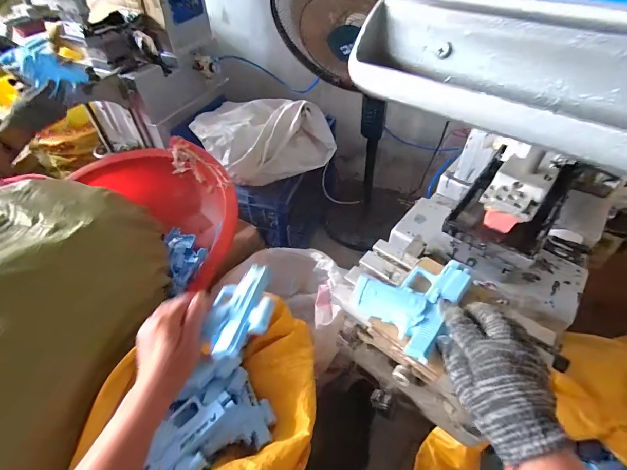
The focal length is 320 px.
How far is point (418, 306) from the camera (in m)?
0.376
